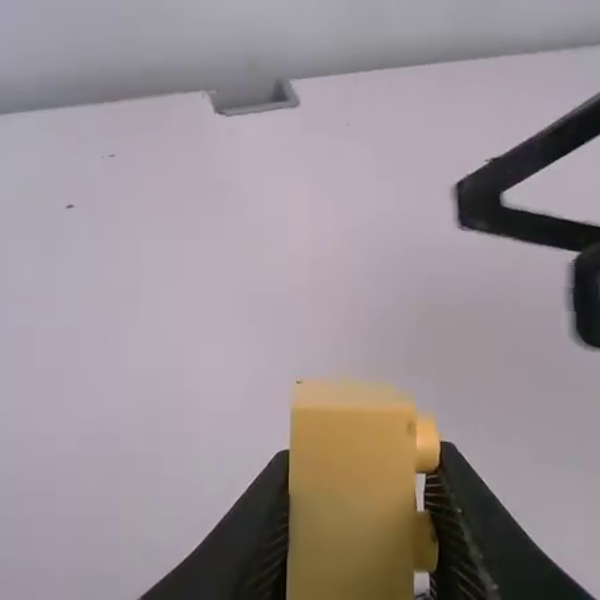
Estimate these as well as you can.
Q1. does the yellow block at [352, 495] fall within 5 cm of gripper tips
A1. yes

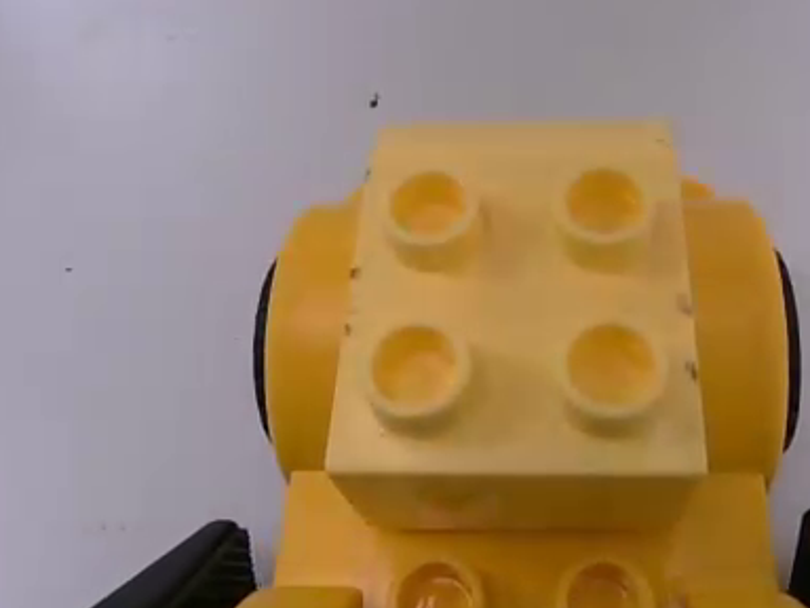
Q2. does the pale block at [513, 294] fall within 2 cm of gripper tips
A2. no

